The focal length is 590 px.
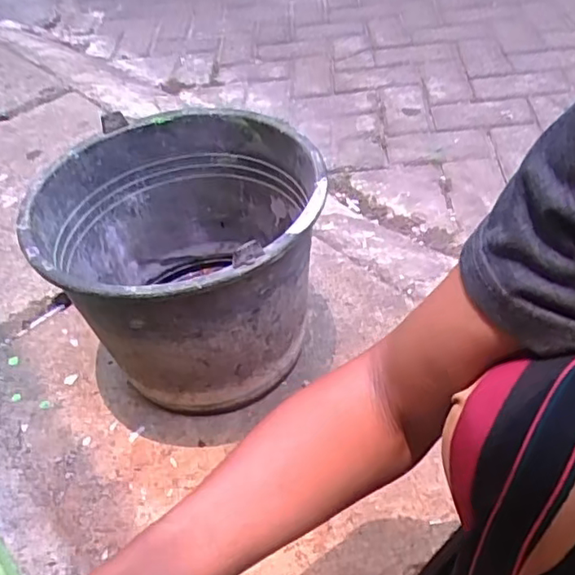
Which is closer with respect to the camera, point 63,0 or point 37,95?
point 37,95

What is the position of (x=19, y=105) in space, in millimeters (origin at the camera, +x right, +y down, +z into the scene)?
(-621, -423, 1372)

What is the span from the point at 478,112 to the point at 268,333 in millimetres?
969

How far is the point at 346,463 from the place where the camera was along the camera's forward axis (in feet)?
1.112

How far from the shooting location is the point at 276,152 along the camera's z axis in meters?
0.660

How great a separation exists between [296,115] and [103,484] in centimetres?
107.7

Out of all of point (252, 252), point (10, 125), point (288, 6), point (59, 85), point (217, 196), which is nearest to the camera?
point (252, 252)

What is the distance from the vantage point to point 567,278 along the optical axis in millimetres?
224

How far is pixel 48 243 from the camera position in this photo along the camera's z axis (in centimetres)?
62.8

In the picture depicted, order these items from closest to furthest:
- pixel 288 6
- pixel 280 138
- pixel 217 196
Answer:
1. pixel 280 138
2. pixel 217 196
3. pixel 288 6

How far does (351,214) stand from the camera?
3.593 ft

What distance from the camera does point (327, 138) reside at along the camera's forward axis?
1.321 m

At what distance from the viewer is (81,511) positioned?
63.2cm

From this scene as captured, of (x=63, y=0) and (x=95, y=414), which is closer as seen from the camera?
(x=95, y=414)

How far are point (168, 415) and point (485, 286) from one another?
1.720ft

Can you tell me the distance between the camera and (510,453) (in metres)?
0.229

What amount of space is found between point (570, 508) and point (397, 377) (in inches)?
4.85

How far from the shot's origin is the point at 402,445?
1.158ft

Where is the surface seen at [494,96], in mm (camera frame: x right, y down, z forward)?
(486, -447, 1384)

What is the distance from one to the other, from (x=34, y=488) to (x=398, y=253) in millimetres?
607

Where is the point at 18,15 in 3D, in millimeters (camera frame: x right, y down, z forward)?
(-978, -987, 2147)

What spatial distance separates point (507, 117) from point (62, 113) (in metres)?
0.999

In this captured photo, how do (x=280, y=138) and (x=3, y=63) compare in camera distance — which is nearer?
(x=280, y=138)
